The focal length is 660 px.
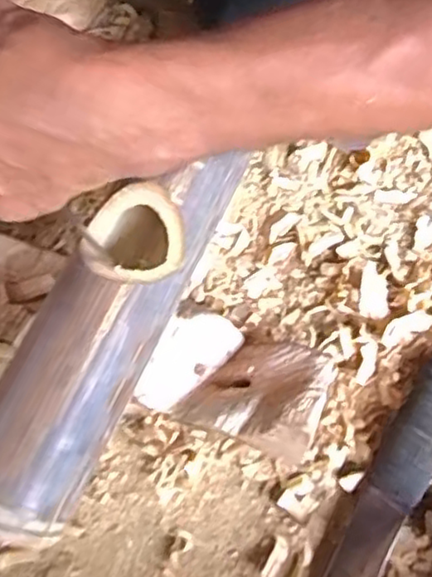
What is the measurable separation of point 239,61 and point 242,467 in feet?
1.02

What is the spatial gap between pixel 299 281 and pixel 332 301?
29mm

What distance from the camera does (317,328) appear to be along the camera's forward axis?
481 mm

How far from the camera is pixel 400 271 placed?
473 mm

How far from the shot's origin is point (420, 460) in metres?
0.43

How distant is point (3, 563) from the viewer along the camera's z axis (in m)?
0.47

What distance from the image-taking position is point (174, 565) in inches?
18.11

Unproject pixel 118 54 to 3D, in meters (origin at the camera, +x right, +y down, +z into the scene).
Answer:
(-0.036, -0.088, 0.245)

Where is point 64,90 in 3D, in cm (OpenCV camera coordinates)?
(-5.6, -7.5, 25.0)

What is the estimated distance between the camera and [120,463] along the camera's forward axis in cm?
47.9

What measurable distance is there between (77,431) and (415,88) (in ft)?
0.83

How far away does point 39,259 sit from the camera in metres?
0.48

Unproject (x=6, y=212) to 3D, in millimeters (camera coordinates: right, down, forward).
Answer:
(-94, -36, 314)

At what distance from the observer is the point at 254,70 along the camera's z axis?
0.786ft

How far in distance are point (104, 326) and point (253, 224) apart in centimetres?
16.6

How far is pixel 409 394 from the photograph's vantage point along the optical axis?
1.489 ft

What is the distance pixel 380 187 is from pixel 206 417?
0.22 meters
